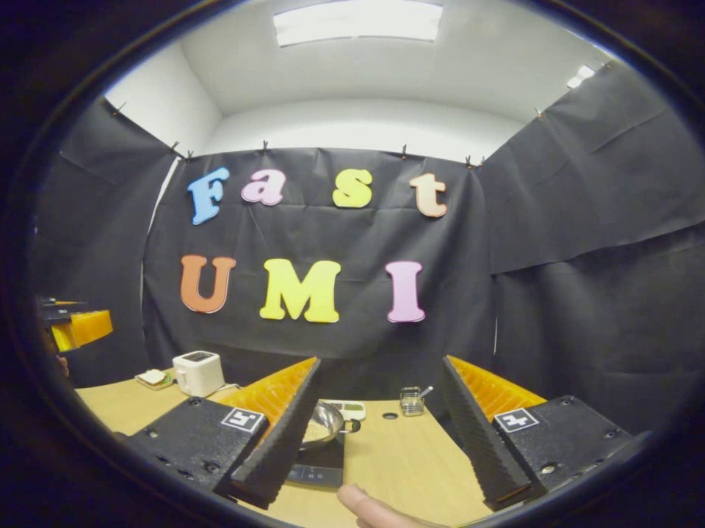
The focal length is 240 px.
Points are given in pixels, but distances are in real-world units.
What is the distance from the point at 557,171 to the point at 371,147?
1.065 meters

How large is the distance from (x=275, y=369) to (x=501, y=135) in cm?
304.5

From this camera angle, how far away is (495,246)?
1.003m

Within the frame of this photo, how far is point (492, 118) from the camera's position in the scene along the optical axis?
6.277ft

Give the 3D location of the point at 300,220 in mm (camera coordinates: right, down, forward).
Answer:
(-264, -248, 1156)

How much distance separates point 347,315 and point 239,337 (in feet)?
1.795

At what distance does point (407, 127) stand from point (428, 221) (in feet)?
4.153

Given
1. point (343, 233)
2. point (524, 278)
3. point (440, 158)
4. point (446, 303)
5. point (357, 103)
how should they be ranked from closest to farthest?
1. point (524, 278)
2. point (446, 303)
3. point (343, 233)
4. point (440, 158)
5. point (357, 103)

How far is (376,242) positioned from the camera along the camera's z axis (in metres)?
1.113

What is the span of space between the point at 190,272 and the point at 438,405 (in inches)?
55.24

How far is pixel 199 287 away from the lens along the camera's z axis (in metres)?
1.009

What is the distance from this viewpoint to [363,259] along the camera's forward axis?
109.5cm

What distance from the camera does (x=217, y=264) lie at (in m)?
1.055

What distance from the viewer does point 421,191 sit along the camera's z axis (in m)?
1.177

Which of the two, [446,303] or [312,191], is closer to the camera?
[446,303]

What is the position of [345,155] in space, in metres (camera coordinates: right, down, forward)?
(-0.057, -0.726, 1.268)

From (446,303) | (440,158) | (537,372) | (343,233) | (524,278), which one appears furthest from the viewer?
(440,158)

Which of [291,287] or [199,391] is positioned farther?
[291,287]

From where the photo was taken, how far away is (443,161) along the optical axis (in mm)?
1250

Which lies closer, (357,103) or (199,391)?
(199,391)

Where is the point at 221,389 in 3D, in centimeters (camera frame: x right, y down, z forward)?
(-58.3, 59.2, 75.8)

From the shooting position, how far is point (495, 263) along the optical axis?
98.8 centimetres

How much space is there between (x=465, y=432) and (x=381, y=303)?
96.3 centimetres
